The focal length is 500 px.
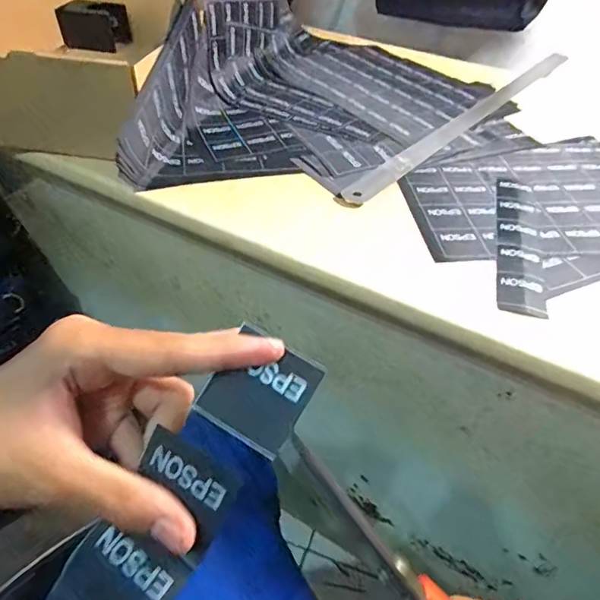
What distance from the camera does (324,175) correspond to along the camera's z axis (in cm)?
52.1

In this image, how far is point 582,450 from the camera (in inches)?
16.14

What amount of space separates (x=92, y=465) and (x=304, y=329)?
34.9 centimetres

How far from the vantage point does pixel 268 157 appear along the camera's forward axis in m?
0.539

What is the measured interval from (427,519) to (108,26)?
0.841 metres

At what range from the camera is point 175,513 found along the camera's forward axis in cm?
18.0

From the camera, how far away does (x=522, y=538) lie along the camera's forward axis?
0.543 m

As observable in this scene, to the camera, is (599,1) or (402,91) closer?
(402,91)

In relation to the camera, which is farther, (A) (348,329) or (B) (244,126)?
(B) (244,126)

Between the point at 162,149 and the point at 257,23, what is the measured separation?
29.6cm

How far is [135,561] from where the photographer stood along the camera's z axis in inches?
7.24

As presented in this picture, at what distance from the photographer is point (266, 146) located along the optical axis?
55.8 cm

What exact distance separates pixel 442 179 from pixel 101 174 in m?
0.362

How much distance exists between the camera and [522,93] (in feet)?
2.324

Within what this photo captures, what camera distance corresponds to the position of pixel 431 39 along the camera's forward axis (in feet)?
2.864

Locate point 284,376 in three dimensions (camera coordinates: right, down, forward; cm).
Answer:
(-0.6, 3.1, 20.2)

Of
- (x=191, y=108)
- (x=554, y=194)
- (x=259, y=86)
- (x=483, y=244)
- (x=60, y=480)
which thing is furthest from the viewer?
(x=259, y=86)

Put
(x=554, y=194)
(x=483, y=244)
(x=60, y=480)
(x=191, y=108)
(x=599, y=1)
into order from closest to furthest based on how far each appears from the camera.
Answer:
(x=60, y=480), (x=483, y=244), (x=554, y=194), (x=191, y=108), (x=599, y=1)

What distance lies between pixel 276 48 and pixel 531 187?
0.444 metres

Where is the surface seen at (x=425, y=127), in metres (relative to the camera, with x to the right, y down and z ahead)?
(0.153, -0.210, 0.604)

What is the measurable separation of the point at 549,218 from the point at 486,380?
18.1cm

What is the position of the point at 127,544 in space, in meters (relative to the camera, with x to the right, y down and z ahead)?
(-0.065, 0.092, 0.186)

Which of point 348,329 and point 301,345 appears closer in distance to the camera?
point 348,329
